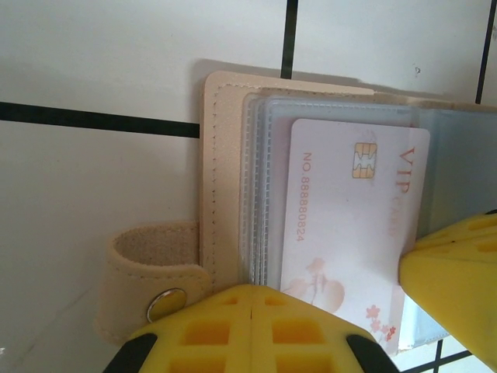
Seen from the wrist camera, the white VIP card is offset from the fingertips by 2.9 centimetres to the right.
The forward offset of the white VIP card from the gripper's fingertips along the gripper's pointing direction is 1.5 centimetres.
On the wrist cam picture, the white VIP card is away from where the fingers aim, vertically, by 1.7 centimetres up.
